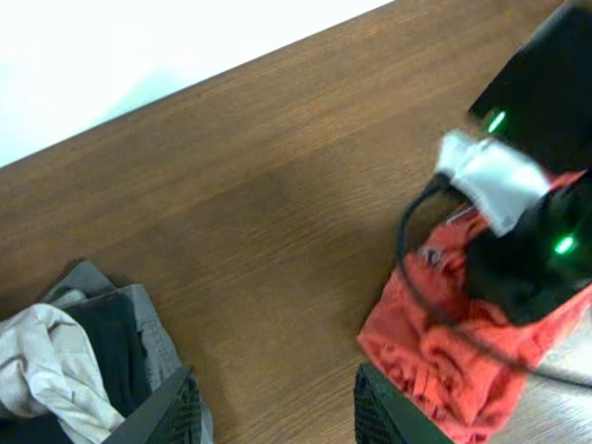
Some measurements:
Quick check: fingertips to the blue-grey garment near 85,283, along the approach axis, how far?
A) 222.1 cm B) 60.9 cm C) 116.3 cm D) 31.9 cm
D
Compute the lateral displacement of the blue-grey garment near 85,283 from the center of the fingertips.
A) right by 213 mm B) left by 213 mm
B
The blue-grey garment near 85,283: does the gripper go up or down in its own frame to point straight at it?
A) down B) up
A
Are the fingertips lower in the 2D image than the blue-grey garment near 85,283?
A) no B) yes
B
